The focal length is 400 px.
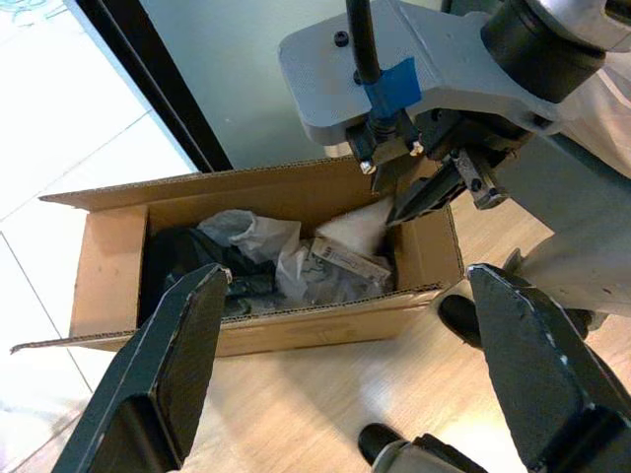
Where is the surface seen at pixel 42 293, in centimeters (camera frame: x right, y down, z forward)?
(-54.2, 11.6, 78.6)

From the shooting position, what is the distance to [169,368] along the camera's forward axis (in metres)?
0.070

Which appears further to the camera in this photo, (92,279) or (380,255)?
(380,255)

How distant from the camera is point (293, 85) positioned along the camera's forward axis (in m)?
0.143

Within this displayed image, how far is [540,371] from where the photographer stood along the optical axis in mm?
75

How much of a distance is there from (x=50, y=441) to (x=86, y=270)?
40.6 centimetres

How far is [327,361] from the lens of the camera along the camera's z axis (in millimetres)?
696

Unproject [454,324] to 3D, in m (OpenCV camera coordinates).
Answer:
(0.225, 0.151, 0.673)

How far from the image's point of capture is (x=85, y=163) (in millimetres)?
919

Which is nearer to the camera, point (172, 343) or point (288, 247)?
point (172, 343)

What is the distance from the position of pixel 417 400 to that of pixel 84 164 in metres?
0.862

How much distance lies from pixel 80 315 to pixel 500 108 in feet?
1.540

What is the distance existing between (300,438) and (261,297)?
0.253 m

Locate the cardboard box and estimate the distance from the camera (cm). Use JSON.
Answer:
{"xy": [247, 261], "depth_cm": 59.6}

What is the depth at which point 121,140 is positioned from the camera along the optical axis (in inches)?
36.82

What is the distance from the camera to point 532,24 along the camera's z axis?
15.0 cm

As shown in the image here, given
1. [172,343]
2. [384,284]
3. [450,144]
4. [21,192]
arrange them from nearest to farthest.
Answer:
[172,343]
[450,144]
[384,284]
[21,192]

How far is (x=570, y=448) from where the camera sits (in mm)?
68
